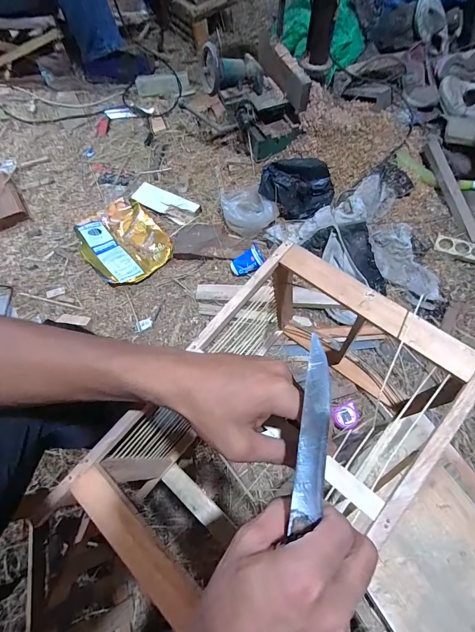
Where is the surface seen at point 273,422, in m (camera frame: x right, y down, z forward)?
(0.031, 0.090, 0.273)

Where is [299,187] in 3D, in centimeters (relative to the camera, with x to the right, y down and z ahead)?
(17.5, -35.9, 90.6)

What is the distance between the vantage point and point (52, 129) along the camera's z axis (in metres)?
1.179

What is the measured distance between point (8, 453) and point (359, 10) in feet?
5.112

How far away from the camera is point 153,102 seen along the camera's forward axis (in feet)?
3.986

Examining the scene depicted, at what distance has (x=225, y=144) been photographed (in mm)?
1088

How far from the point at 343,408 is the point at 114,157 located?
108.4cm

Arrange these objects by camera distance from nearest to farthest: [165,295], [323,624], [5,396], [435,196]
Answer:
[323,624] → [5,396] → [165,295] → [435,196]

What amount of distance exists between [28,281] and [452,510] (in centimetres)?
107.0

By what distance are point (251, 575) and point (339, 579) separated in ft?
0.162

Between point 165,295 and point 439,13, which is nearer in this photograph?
point 165,295

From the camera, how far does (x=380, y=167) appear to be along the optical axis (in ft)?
3.039

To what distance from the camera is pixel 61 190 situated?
1.060 metres

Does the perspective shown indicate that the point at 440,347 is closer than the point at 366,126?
Yes

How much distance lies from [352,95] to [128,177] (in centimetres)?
82.1

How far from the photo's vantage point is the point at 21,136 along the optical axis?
1166 mm

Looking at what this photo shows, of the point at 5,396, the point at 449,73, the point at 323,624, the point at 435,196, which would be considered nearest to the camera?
the point at 323,624

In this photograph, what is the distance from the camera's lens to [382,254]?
87.4 cm

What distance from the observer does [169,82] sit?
1200 mm

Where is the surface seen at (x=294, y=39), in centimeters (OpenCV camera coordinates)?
(19.6, -94.9, 112.0)

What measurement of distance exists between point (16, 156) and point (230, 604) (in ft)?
4.601

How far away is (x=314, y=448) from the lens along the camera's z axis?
0.217 meters

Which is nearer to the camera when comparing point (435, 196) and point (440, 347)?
point (440, 347)
